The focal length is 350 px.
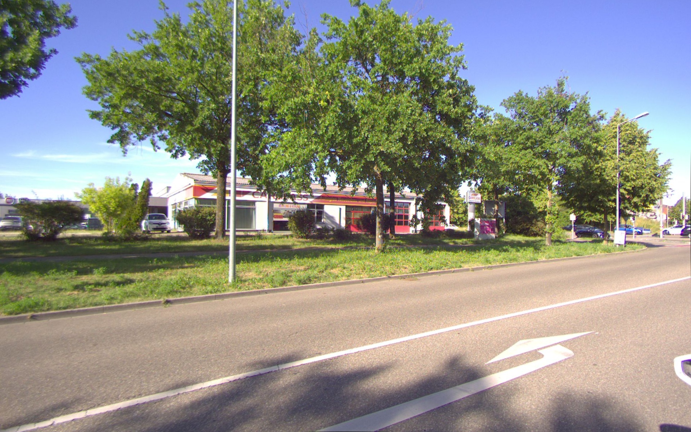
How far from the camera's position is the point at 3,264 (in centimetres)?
969

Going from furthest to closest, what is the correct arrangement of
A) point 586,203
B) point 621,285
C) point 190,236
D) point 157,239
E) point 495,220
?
point 495,220, point 586,203, point 190,236, point 157,239, point 621,285

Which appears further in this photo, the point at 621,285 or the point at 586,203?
the point at 586,203

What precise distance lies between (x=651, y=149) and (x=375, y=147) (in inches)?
957

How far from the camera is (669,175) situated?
24429 millimetres

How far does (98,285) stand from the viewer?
774 centimetres

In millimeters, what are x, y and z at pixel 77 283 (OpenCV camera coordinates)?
(-5801, 1344, 7599)

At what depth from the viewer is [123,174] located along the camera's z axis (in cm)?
2573

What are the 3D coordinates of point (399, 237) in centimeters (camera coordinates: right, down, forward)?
(348, 125, 2408)

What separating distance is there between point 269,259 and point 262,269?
5.13ft

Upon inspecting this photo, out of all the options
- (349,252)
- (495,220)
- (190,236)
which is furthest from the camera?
(495,220)

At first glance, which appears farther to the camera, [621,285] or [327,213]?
[327,213]

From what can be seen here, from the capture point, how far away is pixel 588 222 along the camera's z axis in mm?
75593

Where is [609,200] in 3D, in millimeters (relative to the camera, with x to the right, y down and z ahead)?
(19146, -1250, 25979)

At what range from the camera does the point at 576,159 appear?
19041 millimetres

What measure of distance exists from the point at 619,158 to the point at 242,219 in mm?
29121

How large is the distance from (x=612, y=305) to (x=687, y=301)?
74.8 inches

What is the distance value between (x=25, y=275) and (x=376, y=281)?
8460mm

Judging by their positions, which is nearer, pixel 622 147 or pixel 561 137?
pixel 561 137

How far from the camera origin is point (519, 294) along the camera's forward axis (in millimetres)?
7846

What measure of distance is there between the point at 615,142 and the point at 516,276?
21.9m

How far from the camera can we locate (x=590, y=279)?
9.93 meters

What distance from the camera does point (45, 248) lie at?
558 inches
